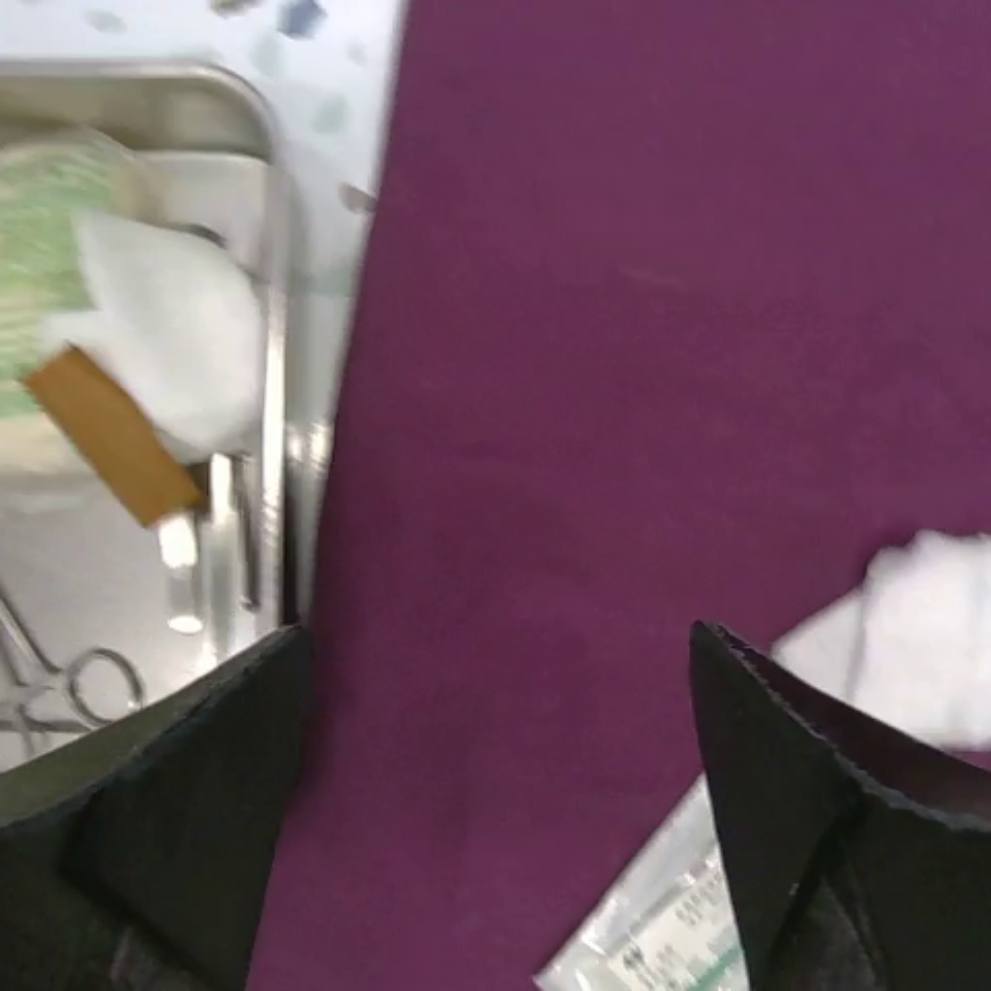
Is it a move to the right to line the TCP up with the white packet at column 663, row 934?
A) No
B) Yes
B) Yes

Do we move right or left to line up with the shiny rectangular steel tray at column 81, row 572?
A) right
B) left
B) left

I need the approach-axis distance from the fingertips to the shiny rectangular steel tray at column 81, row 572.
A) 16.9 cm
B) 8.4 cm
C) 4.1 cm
B) 8.4 cm

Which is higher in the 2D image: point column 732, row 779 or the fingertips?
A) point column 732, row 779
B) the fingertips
B) the fingertips

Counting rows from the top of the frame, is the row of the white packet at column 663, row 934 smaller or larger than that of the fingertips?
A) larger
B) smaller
A) larger

